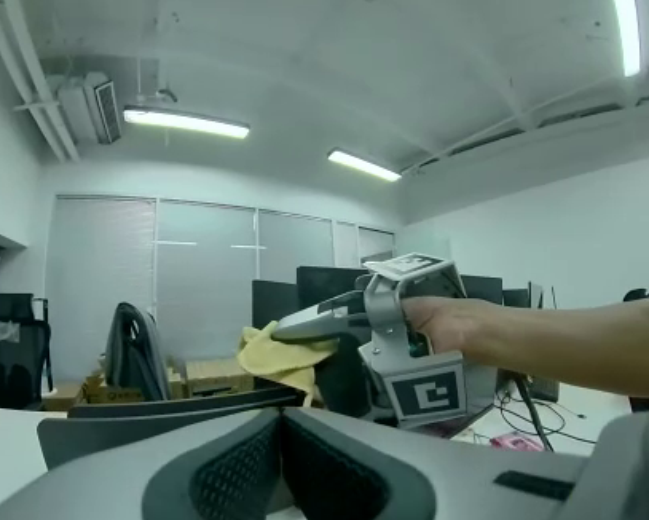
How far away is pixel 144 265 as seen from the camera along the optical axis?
81.61 inches

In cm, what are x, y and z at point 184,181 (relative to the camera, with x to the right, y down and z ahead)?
(-160.2, -98.4, 248.2)

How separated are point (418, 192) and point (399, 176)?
129.9 centimetres

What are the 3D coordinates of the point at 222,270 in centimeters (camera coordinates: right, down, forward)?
(-116.1, 10.2, 257.9)

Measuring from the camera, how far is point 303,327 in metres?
0.22

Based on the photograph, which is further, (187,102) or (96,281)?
(187,102)

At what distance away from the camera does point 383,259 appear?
165.43 inches

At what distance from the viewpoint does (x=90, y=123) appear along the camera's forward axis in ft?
5.27

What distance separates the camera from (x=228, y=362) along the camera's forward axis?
2.25m

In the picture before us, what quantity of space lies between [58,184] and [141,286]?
1545mm

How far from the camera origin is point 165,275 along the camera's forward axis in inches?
86.13

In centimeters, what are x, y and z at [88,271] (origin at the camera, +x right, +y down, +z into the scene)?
(-235.8, 4.7, 171.1)

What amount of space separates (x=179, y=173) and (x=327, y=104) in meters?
2.05

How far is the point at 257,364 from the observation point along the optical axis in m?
0.19

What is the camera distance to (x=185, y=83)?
7.126ft

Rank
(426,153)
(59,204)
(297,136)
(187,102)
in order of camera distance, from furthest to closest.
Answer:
(426,153) → (297,136) → (187,102) → (59,204)

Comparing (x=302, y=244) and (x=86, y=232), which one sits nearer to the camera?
(x=86, y=232)

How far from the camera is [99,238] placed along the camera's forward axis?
6.009ft

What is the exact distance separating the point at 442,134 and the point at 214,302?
4090 millimetres

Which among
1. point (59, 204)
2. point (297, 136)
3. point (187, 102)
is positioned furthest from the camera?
point (297, 136)

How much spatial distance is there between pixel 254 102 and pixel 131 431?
3.43 metres

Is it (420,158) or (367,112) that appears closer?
(367,112)

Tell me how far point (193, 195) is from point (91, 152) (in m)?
1.35
